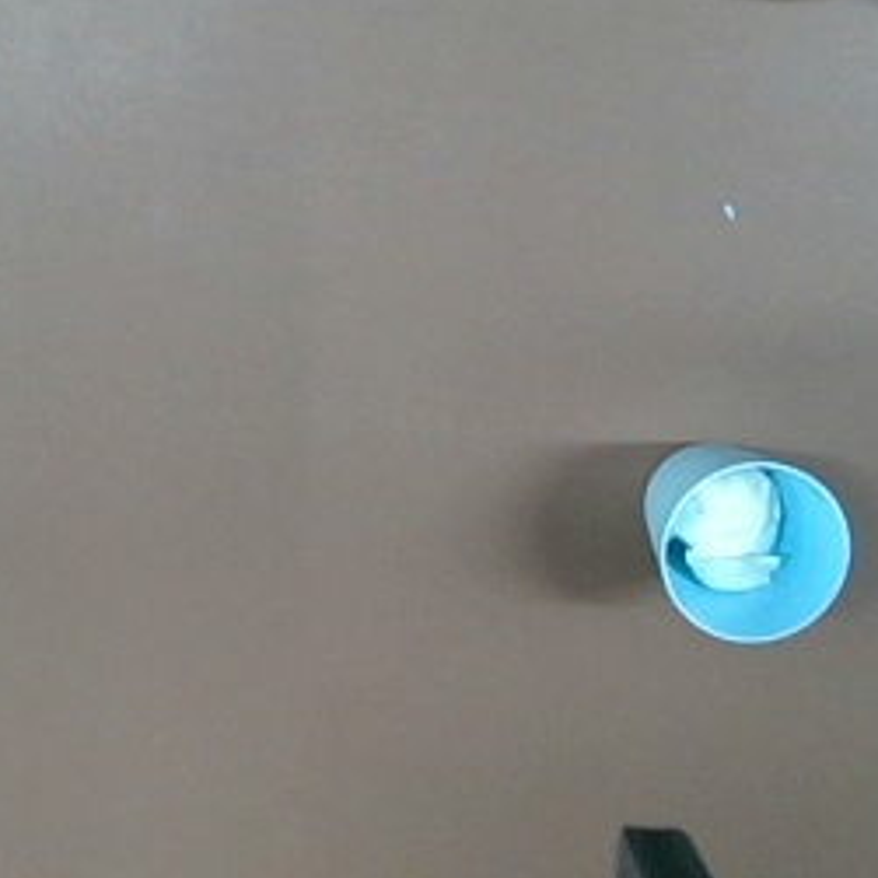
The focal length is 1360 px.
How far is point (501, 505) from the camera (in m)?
0.641
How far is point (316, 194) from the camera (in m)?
0.618
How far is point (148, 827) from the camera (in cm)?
67.7
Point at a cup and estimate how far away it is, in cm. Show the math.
Location: (795, 599)
Endpoints: (746, 449), (746, 641)
Apparent span = 641 - 449 = 192 px
Real span ≈ 8.2 cm
Depth = focal length · real span / apparent span = 1360 · 8.2 / 192 = 58.1 cm
